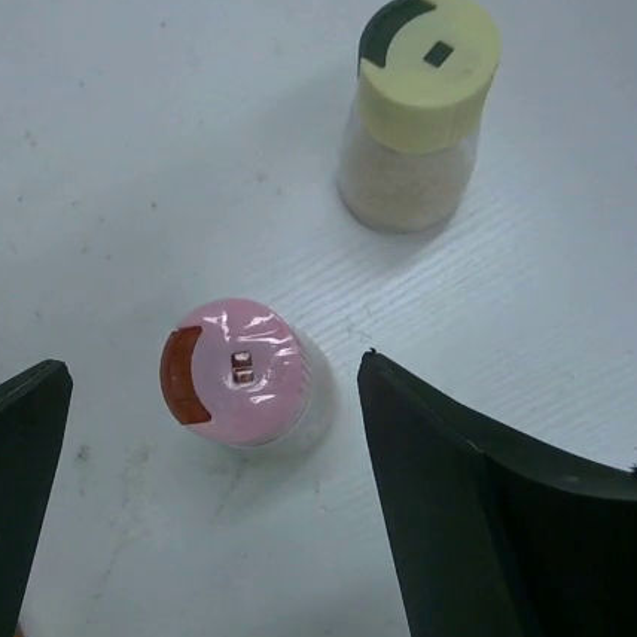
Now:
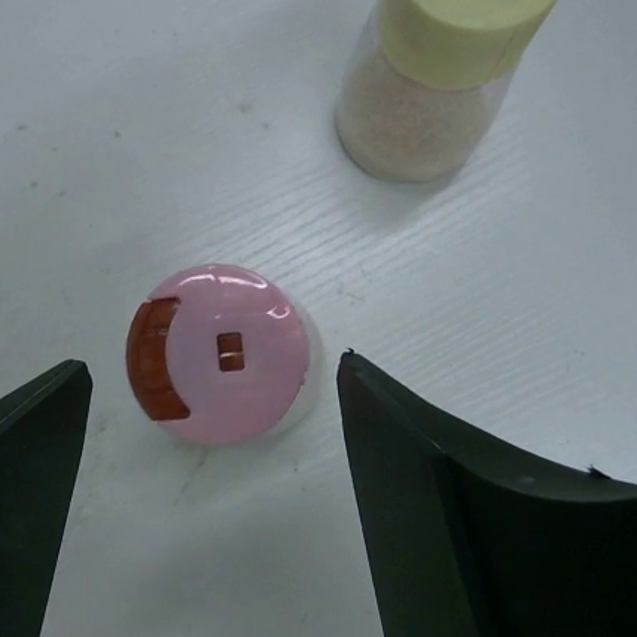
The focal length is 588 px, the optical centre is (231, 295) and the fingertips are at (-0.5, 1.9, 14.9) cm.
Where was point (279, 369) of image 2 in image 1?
[284, 381]
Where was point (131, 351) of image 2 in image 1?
[164, 373]
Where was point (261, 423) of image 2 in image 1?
[269, 424]
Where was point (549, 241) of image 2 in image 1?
[535, 278]
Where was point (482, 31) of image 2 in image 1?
[435, 108]
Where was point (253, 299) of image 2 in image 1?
[261, 325]
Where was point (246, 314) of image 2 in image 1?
[255, 336]
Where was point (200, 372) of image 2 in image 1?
[218, 384]
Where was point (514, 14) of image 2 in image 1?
[458, 93]
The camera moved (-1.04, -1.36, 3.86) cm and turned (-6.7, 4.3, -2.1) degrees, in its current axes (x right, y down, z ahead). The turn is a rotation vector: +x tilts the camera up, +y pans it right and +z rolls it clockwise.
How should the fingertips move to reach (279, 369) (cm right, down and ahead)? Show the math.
Match in image 1: (284, 381)
Lens distortion: small
Without the rotation = (284, 381) rotated by (6.7, -4.3, 2.1) degrees = (237, 312)
Shift in y = 312 - 369 = -57 px
Pixels from centre = 312 - 295 = 17 px
Depth = (focal length * move down - pixels from centre * move ahead) / shift = (588 * (-1.36) - 17 * 3.86) / (-57) = (-799.68 - 65.62) / (-57) = -865.3 / (-57) = 15.2 cm
Right of the camera = (x - centre x) * depth / focal length = (279 - 231) * 15.2 / 588 = 1.2 cm
Down from the camera = (y - centre y) * depth / focal length = (369 - 295) * 15.2 / 588 = 1.9 cm
Offset = (right, down, depth) - fingertips = (1.2, 1.9, 15.2) - (-0.5, 1.9, 14.9) = (1.7, 0.0, 0.3) cm
Would the fingertips close on that exact spot? yes
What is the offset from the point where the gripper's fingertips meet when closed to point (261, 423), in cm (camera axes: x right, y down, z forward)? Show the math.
Match in image 1: (269, 424)
Lens distortion: small
Without the rotation = (269, 424) rotated by (6.7, -4.3, 2.1) degrees = (221, 354)
Shift in y = 354 - 423 = -69 px
Pixels from centre = 354 - 295 = 59 px
Depth = (focal length * move down - pixels from centre * move ahead) / shift = (588 * (-1.36) - 59 * 3.86) / (-69) = (-799.68 - 227.74) / (-69) = -1027.42 / (-69) = 14.9 cm
Right of the camera = (x - centre x) * depth / focal length = (261 - 231) * 14.9 / 588 = 0.8 cm
Down from the camera = (y - centre y) * depth / focal length = (423 - 295) * 14.9 / 588 = 3.2 cm
Offset = (right, down, depth) - fingertips = (0.8, 3.2, 14.9) - (-0.5, 1.9, 14.9) = (1.3, 1.3, 0.0) cm
Would the fingertips close on that exact spot? yes
